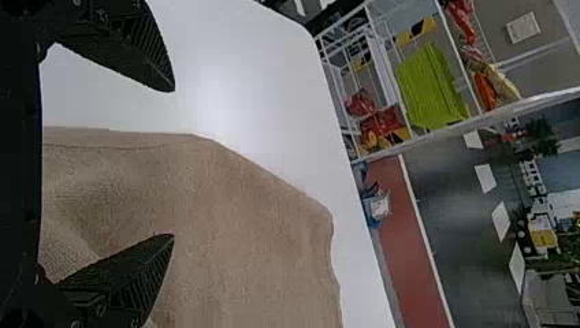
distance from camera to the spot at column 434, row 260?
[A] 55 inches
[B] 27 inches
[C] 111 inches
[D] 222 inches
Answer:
C
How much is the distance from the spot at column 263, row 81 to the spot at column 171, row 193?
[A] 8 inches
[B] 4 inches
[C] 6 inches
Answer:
A
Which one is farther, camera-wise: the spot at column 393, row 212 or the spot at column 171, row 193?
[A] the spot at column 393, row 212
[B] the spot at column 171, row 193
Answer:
A
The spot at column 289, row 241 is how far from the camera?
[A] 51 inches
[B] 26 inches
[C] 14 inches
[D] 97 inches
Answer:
C
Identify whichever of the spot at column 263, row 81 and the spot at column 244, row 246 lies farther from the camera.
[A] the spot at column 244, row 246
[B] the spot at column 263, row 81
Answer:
B
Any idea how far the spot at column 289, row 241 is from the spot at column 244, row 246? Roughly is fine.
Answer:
3 inches
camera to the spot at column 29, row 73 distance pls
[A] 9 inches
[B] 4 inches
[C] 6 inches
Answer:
B
